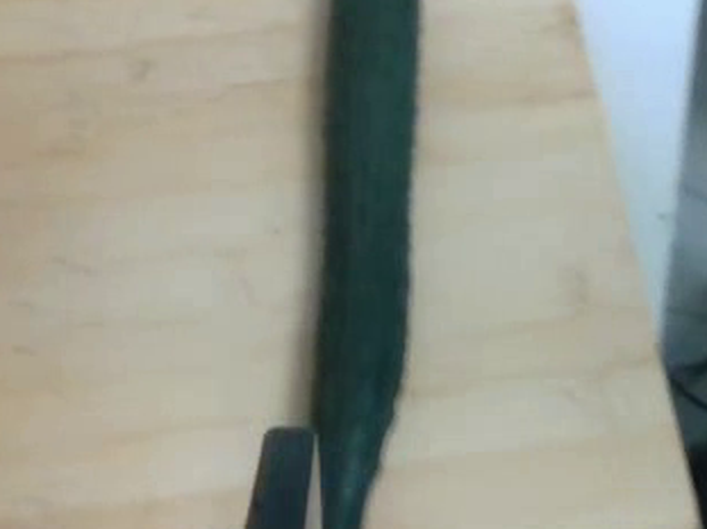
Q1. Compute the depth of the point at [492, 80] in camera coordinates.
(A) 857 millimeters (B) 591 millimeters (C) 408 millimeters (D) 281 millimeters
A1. (B) 591 millimeters

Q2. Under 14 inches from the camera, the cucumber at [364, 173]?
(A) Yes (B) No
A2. (B) No

